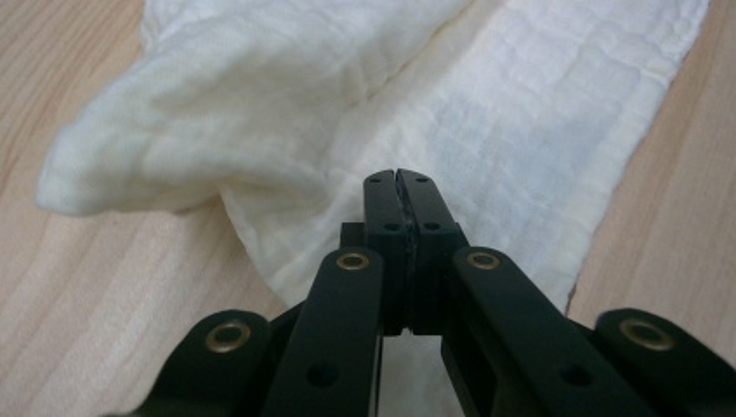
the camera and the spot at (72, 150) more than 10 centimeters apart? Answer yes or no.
No.

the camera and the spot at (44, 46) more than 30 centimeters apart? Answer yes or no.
No.

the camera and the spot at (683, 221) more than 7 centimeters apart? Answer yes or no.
Yes.

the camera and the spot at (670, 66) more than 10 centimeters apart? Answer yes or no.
Yes.

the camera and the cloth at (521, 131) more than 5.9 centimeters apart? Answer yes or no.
Yes.

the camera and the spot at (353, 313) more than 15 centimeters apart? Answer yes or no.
No.

